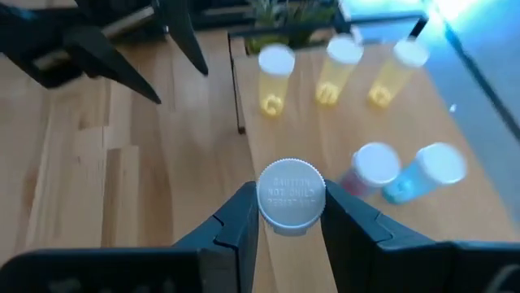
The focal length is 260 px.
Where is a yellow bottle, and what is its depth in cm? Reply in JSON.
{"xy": [344, 50], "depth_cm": 19.7}
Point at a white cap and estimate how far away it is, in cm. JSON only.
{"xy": [291, 183], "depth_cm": 9.7}
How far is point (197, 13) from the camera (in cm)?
48.3
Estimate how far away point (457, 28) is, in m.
1.759
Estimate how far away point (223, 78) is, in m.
0.438
